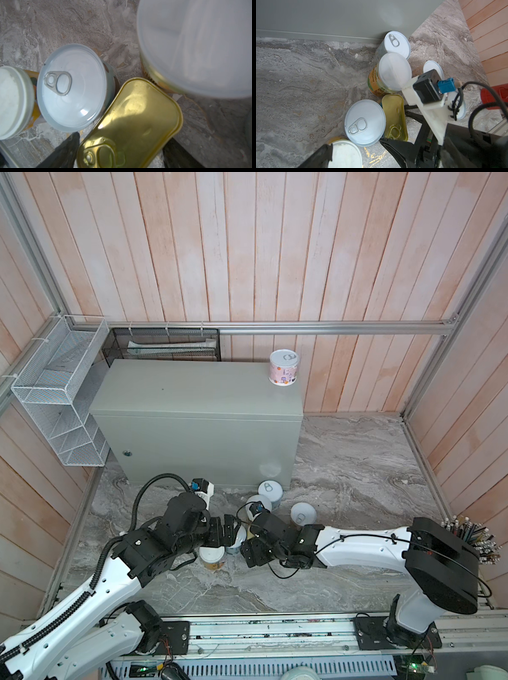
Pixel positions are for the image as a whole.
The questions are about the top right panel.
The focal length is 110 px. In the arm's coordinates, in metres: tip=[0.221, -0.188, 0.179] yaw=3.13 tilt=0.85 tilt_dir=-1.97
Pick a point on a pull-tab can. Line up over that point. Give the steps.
Pull-tab can: pixel (364, 122)
Going straight down, the gripper lands at: (357, 136)
Offset right in the image: about 0.012 m
Offset up in the image: about 0.021 m
Image right, in the arm's axes = (cos(yaw), sin(yaw)) = (cos(3.13), sin(3.13)) = (-1.000, 0.012)
Image up, in the arm's axes = (-sin(yaw), cos(yaw)) = (-0.012, -1.000)
Move = offset right * image right + offset up * image up = 0.012 * (-1.000, 0.012) + 0.021 * (-0.012, -1.000) = (-0.012, -0.021) m
New position = tip + move = (0.221, -0.188) + (-0.012, -0.021) = (0.209, -0.209) m
Distance to move = sqrt((-0.012)^2 + (-0.021)^2) = 0.024 m
Lined up before the move (within 0.02 m)? 0.024 >= 0.02, so no
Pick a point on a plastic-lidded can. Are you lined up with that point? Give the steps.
Plastic-lidded can: pixel (394, 72)
Going straight down, the gripper lands at: (357, 136)
Offset right in the image: about 0.059 m
Offset up in the image: about 0.108 m
Image right, in the arm's axes = (cos(yaw), sin(yaw)) = (cos(3.13), sin(3.13)) = (-1.000, 0.012)
Image up, in the arm's axes = (-sin(yaw), cos(yaw)) = (-0.012, -1.000)
Move = offset right * image right + offset up * image up = 0.059 * (-1.000, 0.012) + 0.108 * (-0.012, -1.000) = (-0.060, -0.107) m
New position = tip + move = (0.221, -0.188) + (-0.060, -0.107) = (0.161, -0.295) m
Distance to move = sqrt((-0.060)^2 + (-0.107)^2) = 0.123 m
Lined up (within 0.02 m)? 0.123 >= 0.02, so no
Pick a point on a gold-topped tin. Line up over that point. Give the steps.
Gold-topped tin: pixel (394, 117)
Going straight down, the gripper lands at: (357, 136)
Offset right in the image: about 0.080 m
Offset up in the image: about 0.031 m
Image right, in the arm's axes = (cos(yaw), sin(yaw)) = (cos(3.13), sin(3.13)) = (-1.000, 0.012)
Image up, in the arm's axes = (-sin(yaw), cos(yaw)) = (-0.012, -1.000)
Move = offset right * image right + offset up * image up = 0.080 * (-1.000, 0.012) + 0.031 * (-0.012, -1.000) = (-0.080, -0.030) m
New position = tip + move = (0.221, -0.188) + (-0.080, -0.030) = (0.141, -0.218) m
Distance to move = sqrt((-0.080)^2 + (-0.030)^2) = 0.085 m
Lined up before the move (within 0.02 m)? 0.085 >= 0.02, so no
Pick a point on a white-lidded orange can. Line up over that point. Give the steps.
White-lidded orange can: pixel (345, 158)
Going straight down, the gripper lands at: (357, 136)
Offset right in the image: about -0.018 m
Offset up in the image: about -0.026 m
Image right, in the arm's axes = (cos(yaw), sin(yaw)) = (cos(3.13), sin(3.13)) = (-1.000, 0.012)
Image up, in the arm's axes = (-sin(yaw), cos(yaw)) = (-0.012, -1.000)
Move = offset right * image right + offset up * image up = -0.018 * (-1.000, 0.012) + (-0.026) * (-0.012, -1.000) = (0.018, 0.026) m
New position = tip + move = (0.221, -0.188) + (0.018, 0.026) = (0.239, -0.162) m
Distance to move = sqrt(0.018^2 + 0.026^2) = 0.032 m
Lined up before the move (within 0.02 m)? 0.032 >= 0.02, so no
